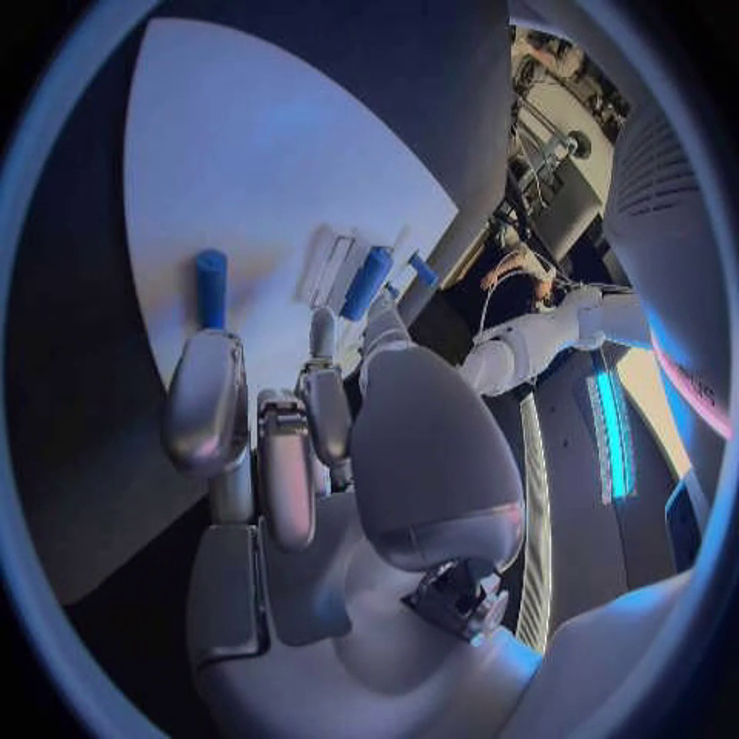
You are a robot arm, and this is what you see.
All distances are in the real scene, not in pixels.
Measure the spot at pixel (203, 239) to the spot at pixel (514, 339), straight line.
Approximately 44.8 centimeters.
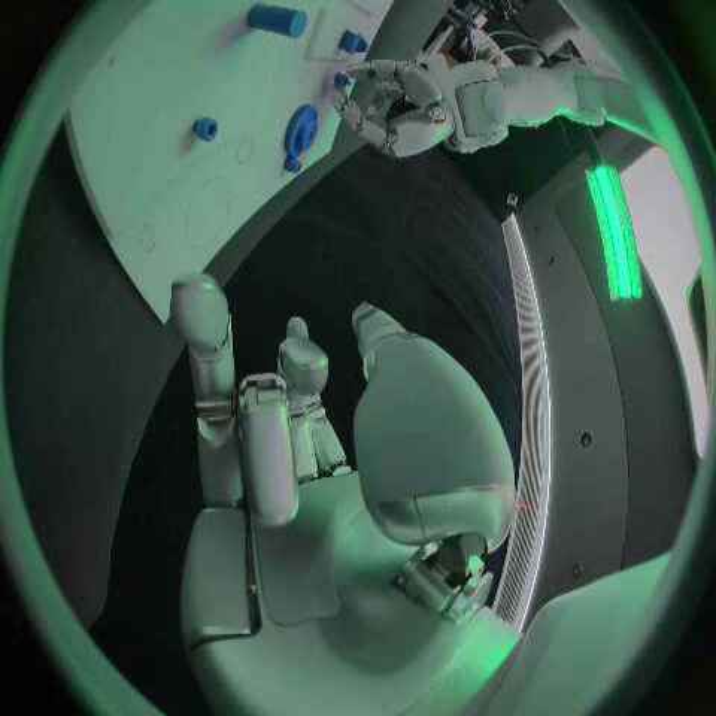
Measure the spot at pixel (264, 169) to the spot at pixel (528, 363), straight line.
Approximately 235.0 centimeters.
